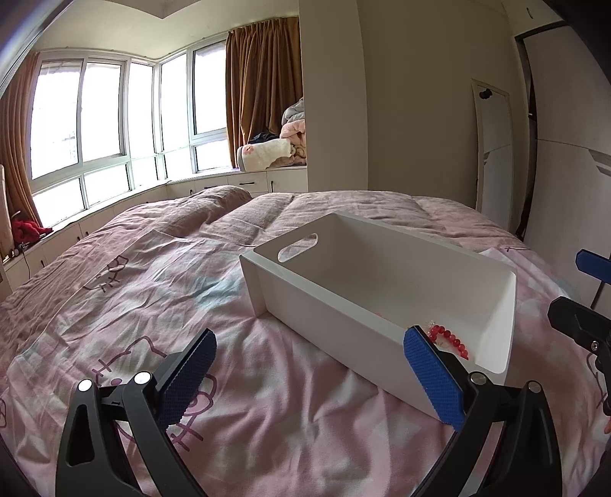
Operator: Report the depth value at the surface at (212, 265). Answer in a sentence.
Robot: The distance between the camera and the surface at (212, 265) comes out to 41.2 cm.
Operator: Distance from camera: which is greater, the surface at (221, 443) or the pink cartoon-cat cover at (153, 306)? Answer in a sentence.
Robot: From the camera's viewpoint, the farther of the surface at (221, 443) and the pink cartoon-cat cover at (153, 306) is the pink cartoon-cat cover at (153, 306).
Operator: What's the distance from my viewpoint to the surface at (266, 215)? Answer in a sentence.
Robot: The surface at (266, 215) has a depth from the camera of 68.7 cm.
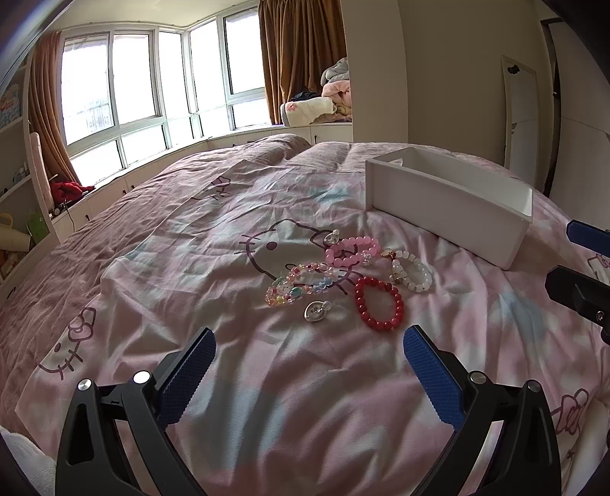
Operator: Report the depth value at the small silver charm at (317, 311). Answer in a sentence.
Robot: The distance between the camera and the small silver charm at (317, 311) comes out to 24.3 cm.
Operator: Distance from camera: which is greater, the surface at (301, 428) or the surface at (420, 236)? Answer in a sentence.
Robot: From the camera's viewpoint, the farther of the surface at (301, 428) and the surface at (420, 236) is the surface at (420, 236).
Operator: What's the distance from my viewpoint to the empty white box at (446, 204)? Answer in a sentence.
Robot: The empty white box at (446, 204) has a depth from the camera of 30.1 cm.
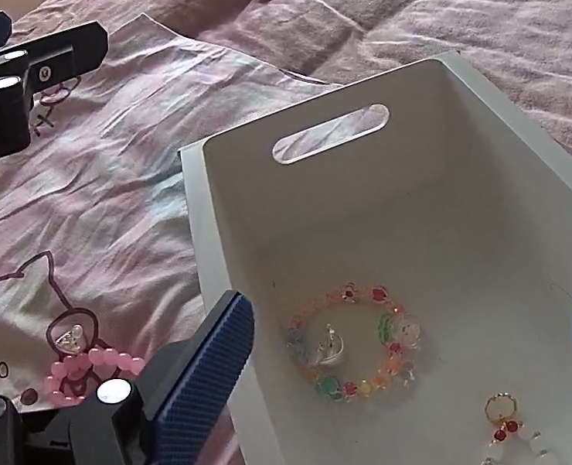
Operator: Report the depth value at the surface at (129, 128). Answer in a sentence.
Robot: The distance between the camera and the surface at (129, 128) comes out to 44.5 cm.
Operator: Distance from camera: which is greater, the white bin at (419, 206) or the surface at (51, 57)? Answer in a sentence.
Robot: From the camera's viewpoint, the farther of the white bin at (419, 206) and the surface at (51, 57) is the white bin at (419, 206).
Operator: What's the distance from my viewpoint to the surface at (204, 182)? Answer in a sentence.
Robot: The surface at (204, 182) has a depth from the camera of 25.4 cm.
